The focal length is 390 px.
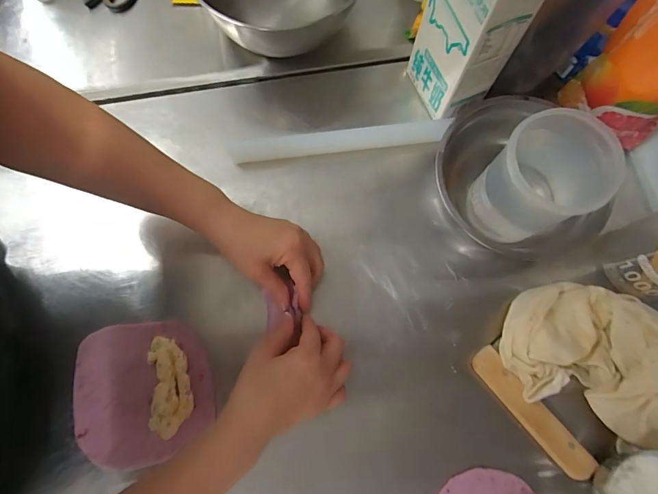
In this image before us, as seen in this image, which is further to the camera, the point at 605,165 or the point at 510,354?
the point at 510,354

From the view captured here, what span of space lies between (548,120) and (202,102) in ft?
1.32

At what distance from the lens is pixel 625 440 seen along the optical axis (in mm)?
384

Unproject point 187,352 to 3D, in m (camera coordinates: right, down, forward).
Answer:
(-0.154, 0.115, 0.422)

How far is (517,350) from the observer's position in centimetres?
39.3

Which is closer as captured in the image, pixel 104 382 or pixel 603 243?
pixel 104 382

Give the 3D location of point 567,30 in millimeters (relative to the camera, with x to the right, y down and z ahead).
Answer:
(249, -226, 403)

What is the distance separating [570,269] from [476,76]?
0.27 metres

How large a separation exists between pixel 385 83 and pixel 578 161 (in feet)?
0.86

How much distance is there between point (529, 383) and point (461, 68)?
0.32m

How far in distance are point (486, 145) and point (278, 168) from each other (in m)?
0.26

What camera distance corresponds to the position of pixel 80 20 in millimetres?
539

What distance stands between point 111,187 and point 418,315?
33.1 centimetres

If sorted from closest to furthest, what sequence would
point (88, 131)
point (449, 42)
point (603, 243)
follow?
point (88, 131) < point (449, 42) < point (603, 243)

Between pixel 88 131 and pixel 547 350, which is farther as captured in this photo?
pixel 547 350

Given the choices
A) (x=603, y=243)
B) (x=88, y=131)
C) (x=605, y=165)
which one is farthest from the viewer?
(x=603, y=243)

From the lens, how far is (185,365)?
410 millimetres

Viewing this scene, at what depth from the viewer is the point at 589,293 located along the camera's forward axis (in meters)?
0.41

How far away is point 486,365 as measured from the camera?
0.41 metres

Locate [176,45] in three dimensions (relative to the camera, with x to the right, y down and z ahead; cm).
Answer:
(-20.5, -27.2, 52.1)

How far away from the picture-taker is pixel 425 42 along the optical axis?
1.452 ft

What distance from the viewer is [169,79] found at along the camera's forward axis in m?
0.51

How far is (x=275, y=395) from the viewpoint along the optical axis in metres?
0.32
